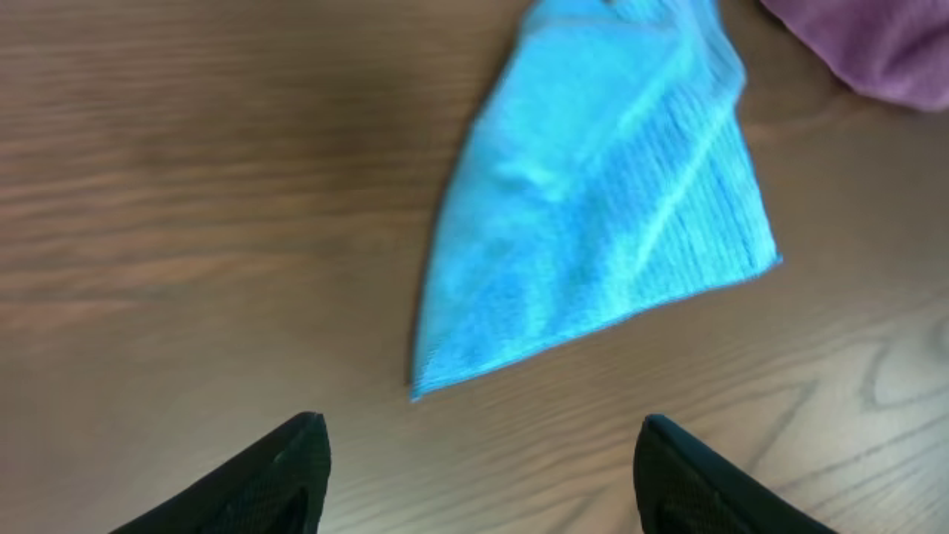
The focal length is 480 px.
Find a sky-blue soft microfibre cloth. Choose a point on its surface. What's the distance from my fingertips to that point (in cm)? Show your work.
Where the fingertips would meet: pixel (473, 438), depth ≈ 9.5 cm
Sky-blue soft microfibre cloth: pixel (604, 221), depth ≈ 31.1 cm
Forward = object depth − fingertip depth = 31.1 − 9.5 = 21.6 cm
Right of the fingertips ≈ 8.2 cm
Down from the fingertips ≈ -6.4 cm
Straight-line distance = √(forward² + right² + down²) = √(21.6² + 8.2² + (-6.4)²) = 24.0 cm
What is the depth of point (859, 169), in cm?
40.1
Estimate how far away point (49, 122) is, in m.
0.236
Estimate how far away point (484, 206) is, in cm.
29.0
